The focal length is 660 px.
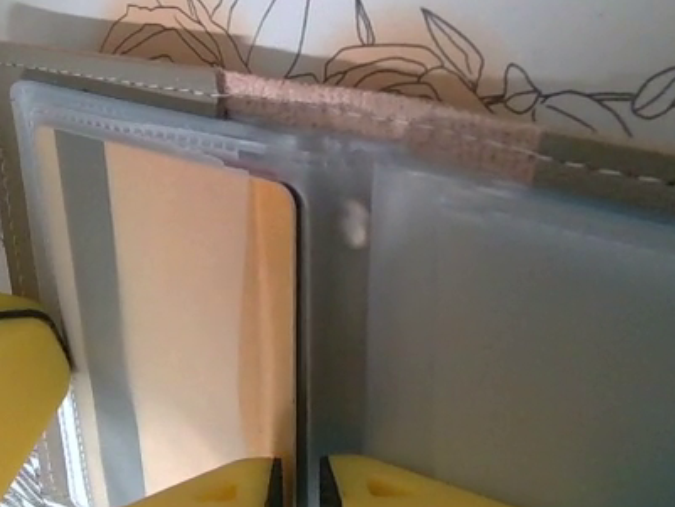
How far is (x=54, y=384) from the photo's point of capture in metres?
0.117

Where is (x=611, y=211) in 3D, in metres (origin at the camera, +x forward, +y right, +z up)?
(0.063, 0.026, 0.004)

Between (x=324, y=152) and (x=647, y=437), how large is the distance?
0.144ft

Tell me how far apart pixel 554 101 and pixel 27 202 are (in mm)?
90

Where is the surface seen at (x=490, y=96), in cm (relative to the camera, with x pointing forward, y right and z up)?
(7.1, 1.6, 1.7)

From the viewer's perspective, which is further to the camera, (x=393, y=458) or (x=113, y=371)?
(x=113, y=371)

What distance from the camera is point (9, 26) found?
0.119m

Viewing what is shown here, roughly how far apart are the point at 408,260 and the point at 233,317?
0.029 meters

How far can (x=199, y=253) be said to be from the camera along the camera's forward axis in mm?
90

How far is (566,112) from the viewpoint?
67 millimetres

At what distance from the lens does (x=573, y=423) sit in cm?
6.9

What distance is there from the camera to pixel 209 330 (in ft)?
0.308

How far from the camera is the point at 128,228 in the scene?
0.318 ft

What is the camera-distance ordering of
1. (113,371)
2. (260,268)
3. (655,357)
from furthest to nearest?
(113,371) → (260,268) → (655,357)

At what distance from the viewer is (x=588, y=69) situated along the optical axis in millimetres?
64

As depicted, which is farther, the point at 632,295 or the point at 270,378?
the point at 270,378

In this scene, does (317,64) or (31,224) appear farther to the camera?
(31,224)

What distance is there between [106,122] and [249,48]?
0.081 ft

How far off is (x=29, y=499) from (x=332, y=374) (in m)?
0.142

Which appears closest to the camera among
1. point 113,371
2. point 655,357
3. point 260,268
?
point 655,357

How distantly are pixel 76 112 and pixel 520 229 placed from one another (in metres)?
0.069

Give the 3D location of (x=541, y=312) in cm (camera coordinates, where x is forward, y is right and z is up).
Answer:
(6.7, 2.0, -0.6)

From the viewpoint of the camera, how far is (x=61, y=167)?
4.06 inches
